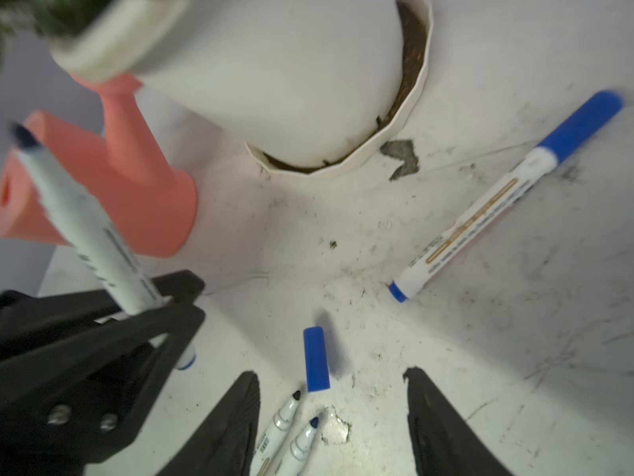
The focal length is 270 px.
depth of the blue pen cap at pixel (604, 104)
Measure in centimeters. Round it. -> 12 centimeters
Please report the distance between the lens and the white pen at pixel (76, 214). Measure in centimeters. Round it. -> 9 centimeters
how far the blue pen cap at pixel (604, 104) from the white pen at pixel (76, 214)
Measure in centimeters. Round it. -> 22 centimeters
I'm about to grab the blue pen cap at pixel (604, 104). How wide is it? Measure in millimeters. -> 13 millimeters
